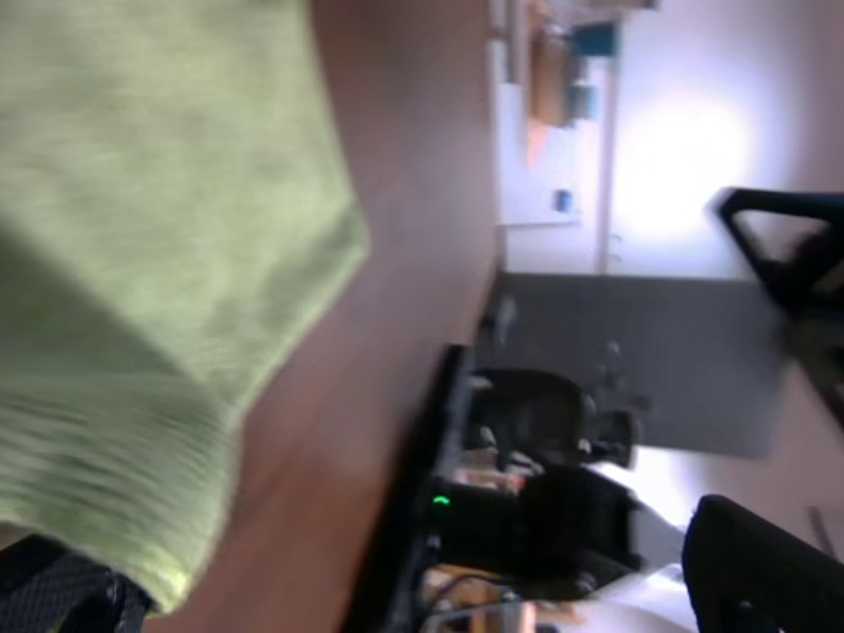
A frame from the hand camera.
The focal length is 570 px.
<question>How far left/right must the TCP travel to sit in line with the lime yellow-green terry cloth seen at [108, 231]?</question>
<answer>left by 9.0 cm</answer>
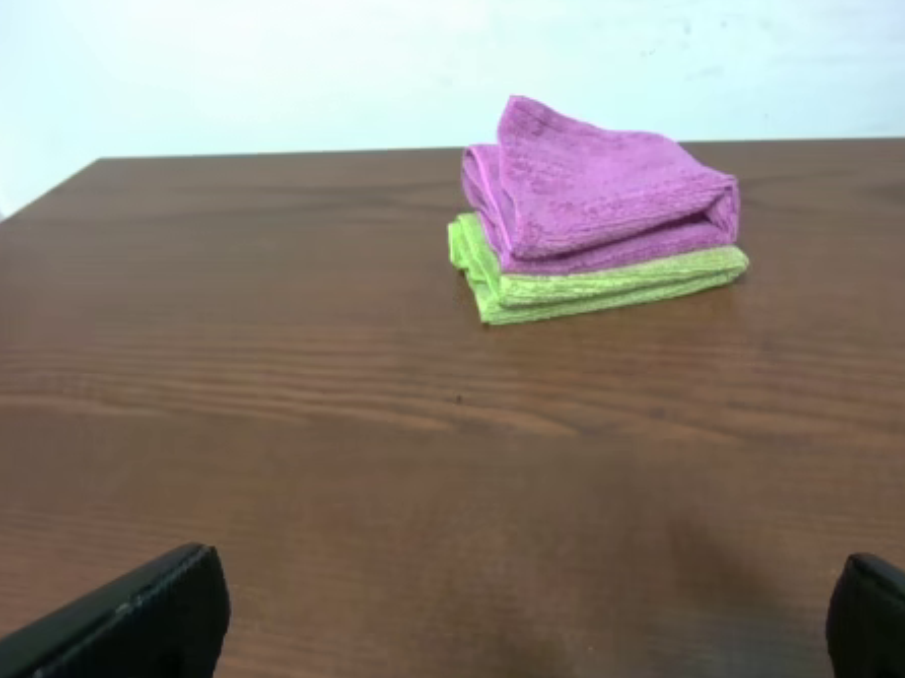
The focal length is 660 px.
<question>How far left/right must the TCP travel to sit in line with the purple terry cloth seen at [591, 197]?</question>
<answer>right by 3.8 cm</answer>
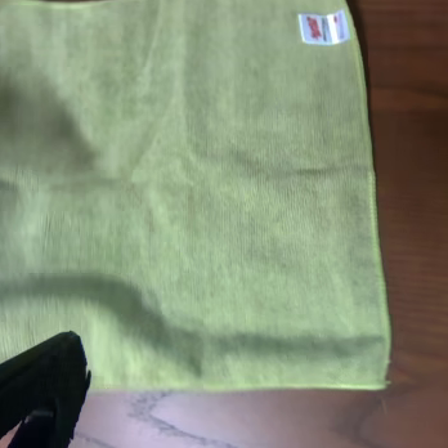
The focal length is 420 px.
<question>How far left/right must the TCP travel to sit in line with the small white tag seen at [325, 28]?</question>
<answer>right by 3.0 cm</answer>
